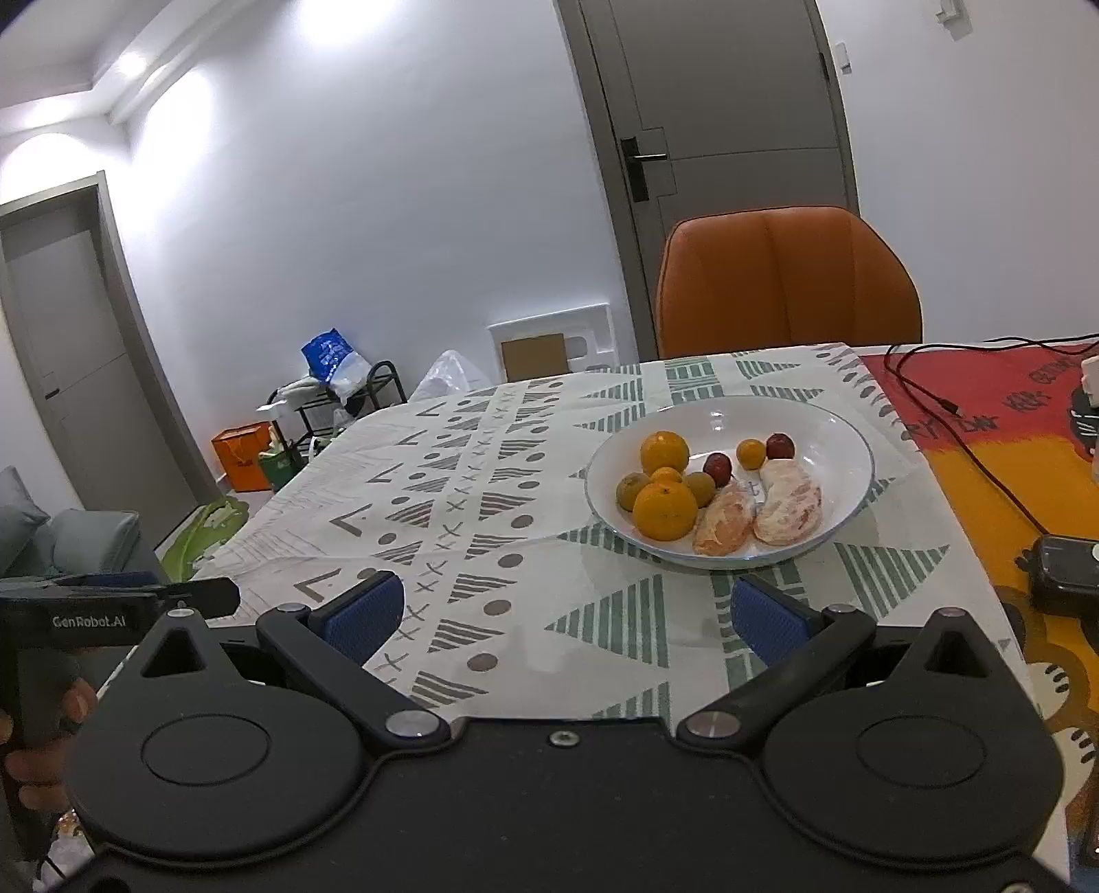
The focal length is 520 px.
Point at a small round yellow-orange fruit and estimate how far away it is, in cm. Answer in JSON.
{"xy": [665, 510], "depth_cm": 32.8}
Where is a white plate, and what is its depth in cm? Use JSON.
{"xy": [833, 450], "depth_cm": 34.6}
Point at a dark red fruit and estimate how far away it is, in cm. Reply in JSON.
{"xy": [719, 466], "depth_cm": 36.9}
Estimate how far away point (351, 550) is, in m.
0.424
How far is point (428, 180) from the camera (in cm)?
166.8
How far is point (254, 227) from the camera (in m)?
1.835
